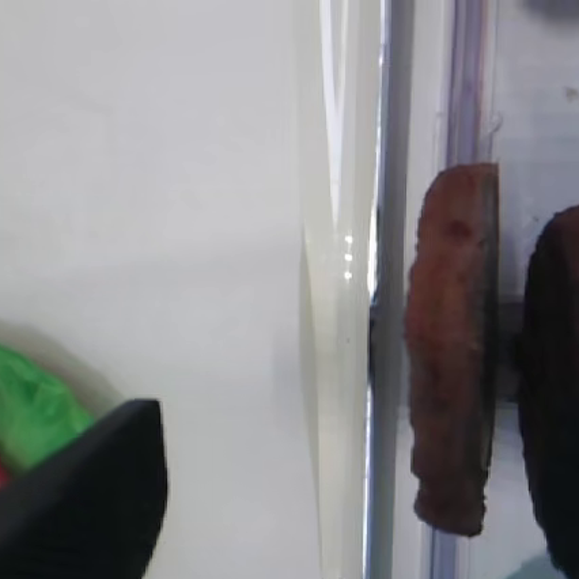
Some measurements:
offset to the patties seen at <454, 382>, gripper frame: right 0.021 m; up 0.005 m; forward 0.014 m
